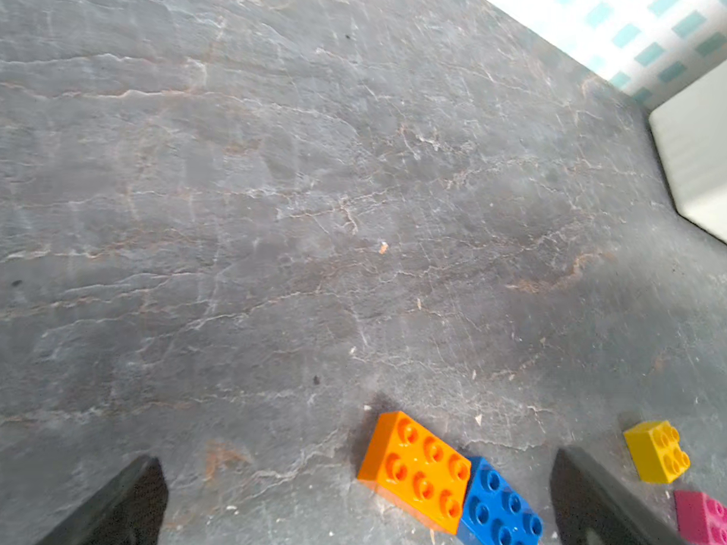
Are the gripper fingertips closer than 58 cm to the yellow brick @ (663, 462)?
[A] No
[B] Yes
B
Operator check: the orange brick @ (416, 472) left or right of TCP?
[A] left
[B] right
B
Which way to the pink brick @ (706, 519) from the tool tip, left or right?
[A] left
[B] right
B
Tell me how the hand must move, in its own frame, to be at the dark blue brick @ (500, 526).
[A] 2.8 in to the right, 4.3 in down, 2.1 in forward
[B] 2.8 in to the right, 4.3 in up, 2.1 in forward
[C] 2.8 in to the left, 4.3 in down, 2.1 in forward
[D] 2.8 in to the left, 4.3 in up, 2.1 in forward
A
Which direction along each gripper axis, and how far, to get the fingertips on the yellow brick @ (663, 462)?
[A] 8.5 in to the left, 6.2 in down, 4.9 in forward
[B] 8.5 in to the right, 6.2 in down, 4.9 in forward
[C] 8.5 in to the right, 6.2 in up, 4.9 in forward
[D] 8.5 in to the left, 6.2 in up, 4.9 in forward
B
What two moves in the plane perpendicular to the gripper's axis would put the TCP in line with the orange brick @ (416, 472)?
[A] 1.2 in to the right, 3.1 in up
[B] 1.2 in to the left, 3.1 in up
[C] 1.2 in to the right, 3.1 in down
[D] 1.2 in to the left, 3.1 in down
C
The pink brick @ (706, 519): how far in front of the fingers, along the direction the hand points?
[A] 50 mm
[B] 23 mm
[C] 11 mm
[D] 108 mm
D
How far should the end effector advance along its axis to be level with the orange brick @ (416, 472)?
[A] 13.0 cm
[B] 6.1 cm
B
